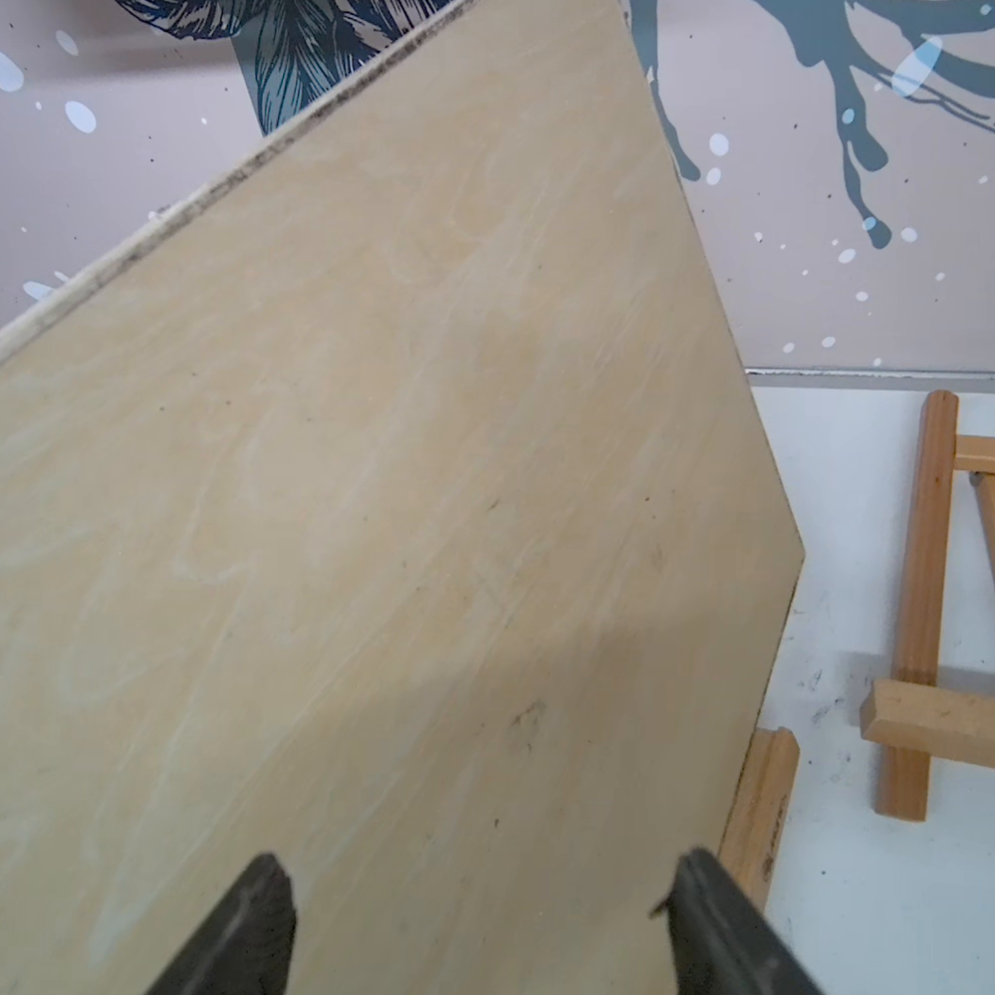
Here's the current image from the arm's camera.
In the eye-in-hand camera, how far vertically is the plywood sheet at 317,556 from the gripper's approach line in inches? -> 0.6 up
Based on this wrist cam shot, is the plywood sheet at 317,556 left of where the TCP is now? -> yes
How far should the end effector advance along its axis to be level with the plywood sheet at 317,556 in inches? Digits only. -> 2.4
